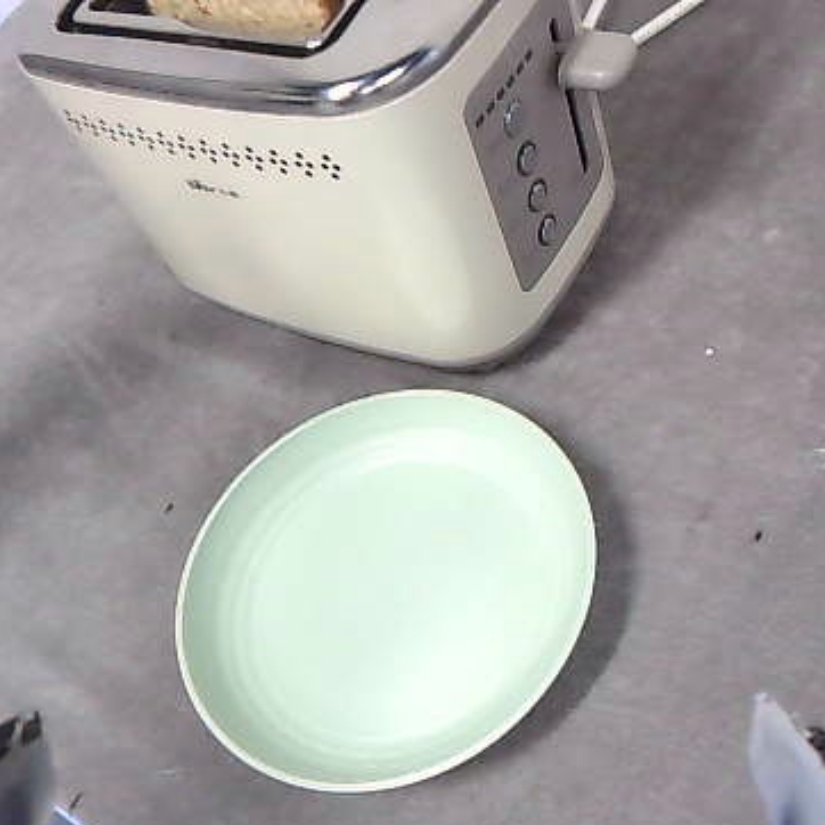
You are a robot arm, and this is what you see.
Sliding the pale green plate at (386, 593) over to the toaster would move it in the image in this vertical direction: up.
To avoid the pale green plate at (386, 593), the gripper should sidestep right.
